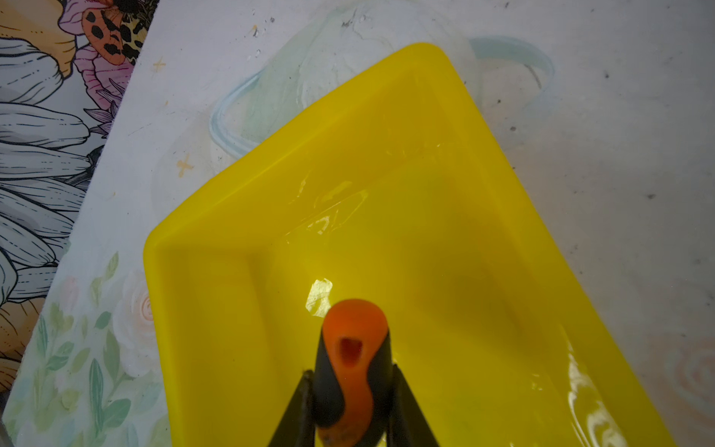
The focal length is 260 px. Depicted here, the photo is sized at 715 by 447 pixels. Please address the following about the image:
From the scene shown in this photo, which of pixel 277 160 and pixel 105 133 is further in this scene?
pixel 105 133

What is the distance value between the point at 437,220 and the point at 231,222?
0.414 ft

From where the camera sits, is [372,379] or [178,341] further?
[178,341]

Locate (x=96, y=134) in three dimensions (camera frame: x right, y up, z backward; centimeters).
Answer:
(-37.2, 11.9, -36.2)

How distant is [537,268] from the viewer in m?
0.09

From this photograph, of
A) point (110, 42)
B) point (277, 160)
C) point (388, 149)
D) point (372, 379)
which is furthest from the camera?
point (110, 42)

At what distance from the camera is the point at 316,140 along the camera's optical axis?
4.99 inches

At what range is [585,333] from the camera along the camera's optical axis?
0.281ft

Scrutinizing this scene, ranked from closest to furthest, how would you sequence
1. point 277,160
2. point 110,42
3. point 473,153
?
1. point 473,153
2. point 277,160
3. point 110,42

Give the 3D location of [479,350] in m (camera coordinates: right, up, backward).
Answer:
(0.068, -0.066, -0.142)

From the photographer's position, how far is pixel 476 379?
0.14 m

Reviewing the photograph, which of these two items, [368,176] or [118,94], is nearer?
[368,176]

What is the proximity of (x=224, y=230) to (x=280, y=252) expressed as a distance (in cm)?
4.4

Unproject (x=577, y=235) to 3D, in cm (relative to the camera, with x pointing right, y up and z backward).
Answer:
(11.6, -0.6, -13.7)

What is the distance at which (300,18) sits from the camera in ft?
0.77

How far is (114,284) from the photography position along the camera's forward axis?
274 millimetres

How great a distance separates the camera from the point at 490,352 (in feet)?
0.46

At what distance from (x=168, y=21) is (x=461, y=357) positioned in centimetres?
45.0

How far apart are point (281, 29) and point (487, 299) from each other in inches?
10.69

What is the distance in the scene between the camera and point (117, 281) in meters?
0.27

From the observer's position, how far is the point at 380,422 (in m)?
0.08

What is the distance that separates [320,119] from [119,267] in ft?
1.00

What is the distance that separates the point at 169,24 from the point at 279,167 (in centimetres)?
32.5
